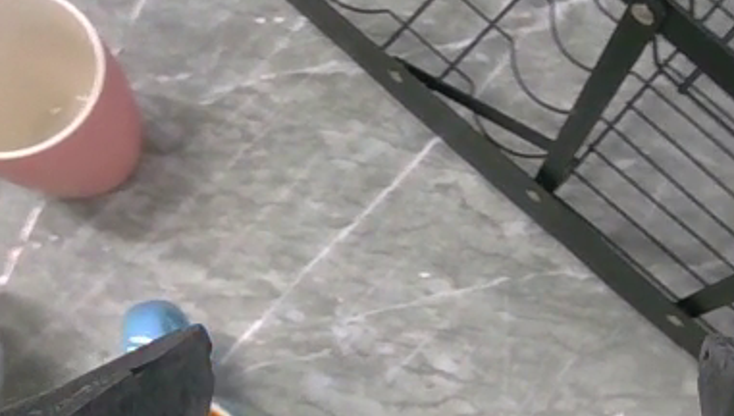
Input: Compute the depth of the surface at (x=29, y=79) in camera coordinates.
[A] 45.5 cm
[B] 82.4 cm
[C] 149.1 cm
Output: A
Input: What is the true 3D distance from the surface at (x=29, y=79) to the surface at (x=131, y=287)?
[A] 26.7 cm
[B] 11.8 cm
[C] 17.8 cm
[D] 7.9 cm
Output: B
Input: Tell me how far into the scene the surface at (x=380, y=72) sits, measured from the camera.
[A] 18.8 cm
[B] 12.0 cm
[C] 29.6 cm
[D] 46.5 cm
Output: D
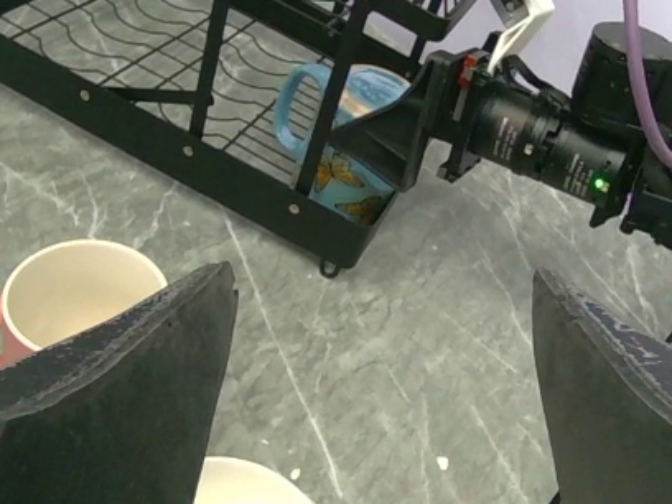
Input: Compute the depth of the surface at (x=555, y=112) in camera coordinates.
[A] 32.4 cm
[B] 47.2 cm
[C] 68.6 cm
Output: B
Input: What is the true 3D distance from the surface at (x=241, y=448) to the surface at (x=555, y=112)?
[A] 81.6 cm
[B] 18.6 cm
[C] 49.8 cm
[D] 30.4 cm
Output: D
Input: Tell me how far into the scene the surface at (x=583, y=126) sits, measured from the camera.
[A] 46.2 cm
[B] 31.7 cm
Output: A
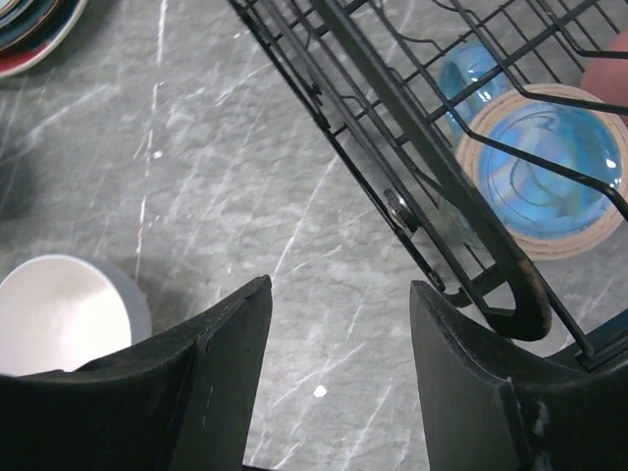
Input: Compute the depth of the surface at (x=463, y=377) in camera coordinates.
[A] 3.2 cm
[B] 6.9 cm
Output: B
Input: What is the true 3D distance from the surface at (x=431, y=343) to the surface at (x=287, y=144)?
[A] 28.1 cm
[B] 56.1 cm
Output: A
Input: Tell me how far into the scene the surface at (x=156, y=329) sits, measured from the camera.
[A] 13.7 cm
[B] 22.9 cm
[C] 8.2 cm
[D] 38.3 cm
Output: D
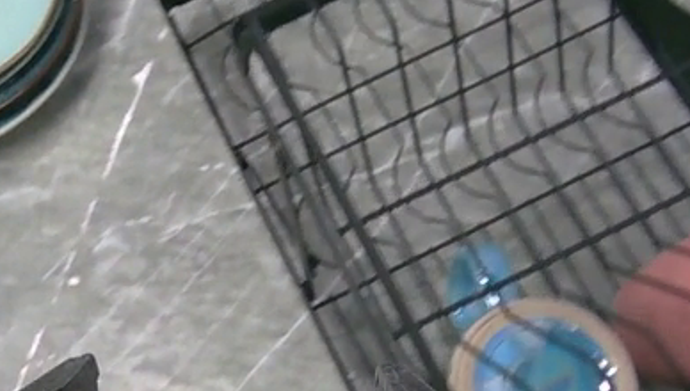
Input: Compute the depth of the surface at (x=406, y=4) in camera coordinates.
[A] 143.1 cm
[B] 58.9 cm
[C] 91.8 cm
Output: B
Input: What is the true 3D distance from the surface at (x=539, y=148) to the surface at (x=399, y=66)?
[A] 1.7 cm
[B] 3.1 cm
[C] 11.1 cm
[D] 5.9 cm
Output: C
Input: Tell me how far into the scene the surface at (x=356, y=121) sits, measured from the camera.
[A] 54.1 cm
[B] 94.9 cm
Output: A
